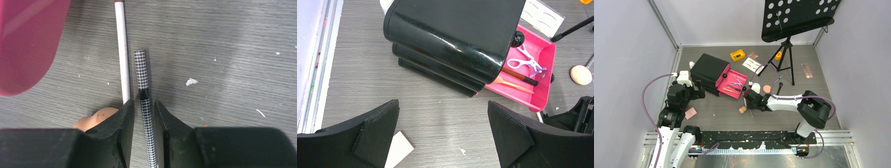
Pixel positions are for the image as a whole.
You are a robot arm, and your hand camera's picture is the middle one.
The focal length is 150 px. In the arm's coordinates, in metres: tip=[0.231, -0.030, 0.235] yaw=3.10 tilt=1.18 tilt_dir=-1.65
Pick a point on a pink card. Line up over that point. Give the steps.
Pink card: pixel (398, 150)
Where the gripper would land: (435, 120)
Error right in the picture ≈ -0.079 m
Error up in the picture ≈ -0.067 m
Picture right, in the arm's axes = (cos(yaw), sin(yaw)) = (cos(3.10), sin(3.10)) = (-0.999, 0.042)
Picture up, in the arm's axes = (-sin(yaw), cos(yaw)) = (-0.042, -0.999)
Move = error right × picture right + error up × picture up = -0.079 × (-0.999, 0.042) + (-0.067) × (-0.042, -0.999) = (0.082, 0.064) m
New position = tip + move = (0.231, -0.030) + (0.082, 0.064) = (0.313, 0.034) m
Distance to move = √(0.082² + 0.064²) = 0.104 m
Lined up before the move (within 0.02 m)? 0.104 ≥ 0.02, so no
